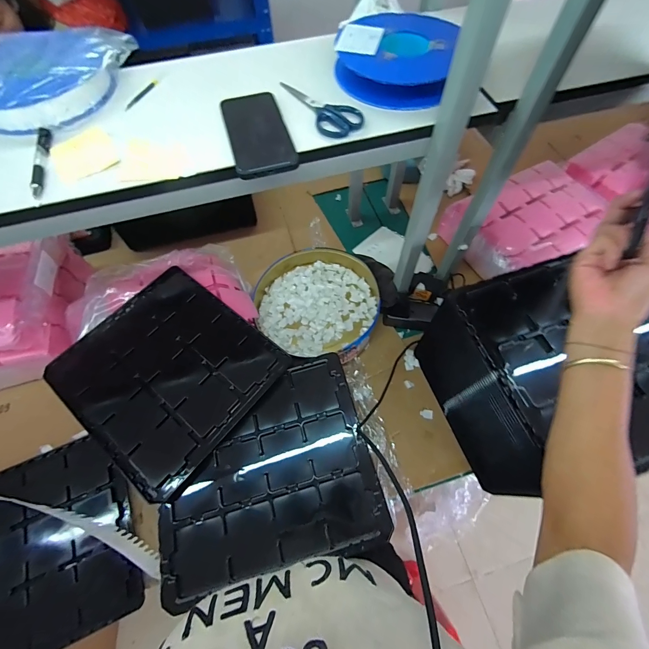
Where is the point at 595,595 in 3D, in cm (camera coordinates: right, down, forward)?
(20.8, 20.8, 25.1)

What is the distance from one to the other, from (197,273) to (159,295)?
0.10 metres

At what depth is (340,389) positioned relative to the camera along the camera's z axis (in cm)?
64.2

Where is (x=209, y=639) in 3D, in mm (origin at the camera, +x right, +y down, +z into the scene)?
(-93, 255, 266)

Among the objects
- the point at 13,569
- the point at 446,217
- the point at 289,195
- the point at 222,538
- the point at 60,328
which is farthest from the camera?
the point at 289,195

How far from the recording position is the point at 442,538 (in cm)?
115.4

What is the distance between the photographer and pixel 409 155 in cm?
50.4

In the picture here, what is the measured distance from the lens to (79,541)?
2.021ft

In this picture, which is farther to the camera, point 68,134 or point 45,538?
point 45,538

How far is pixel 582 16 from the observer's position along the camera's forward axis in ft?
1.23

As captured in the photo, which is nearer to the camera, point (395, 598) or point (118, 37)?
point (395, 598)

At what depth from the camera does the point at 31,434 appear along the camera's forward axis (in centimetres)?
79.9

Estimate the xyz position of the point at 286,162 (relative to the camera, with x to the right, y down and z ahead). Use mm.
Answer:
(-48, -203, 413)

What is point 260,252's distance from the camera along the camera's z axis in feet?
3.08

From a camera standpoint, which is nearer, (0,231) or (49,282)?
(0,231)

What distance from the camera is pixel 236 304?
74.9cm

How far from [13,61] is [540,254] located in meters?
1.01

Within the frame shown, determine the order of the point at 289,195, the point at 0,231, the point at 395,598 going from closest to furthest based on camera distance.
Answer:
the point at 395,598 → the point at 0,231 → the point at 289,195

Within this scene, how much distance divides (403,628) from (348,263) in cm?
72.9

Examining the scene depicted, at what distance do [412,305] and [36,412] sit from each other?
93.3 cm

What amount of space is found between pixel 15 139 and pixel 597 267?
2.516 ft

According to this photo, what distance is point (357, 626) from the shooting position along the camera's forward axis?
0.25 meters

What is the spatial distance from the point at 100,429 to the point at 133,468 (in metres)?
0.10
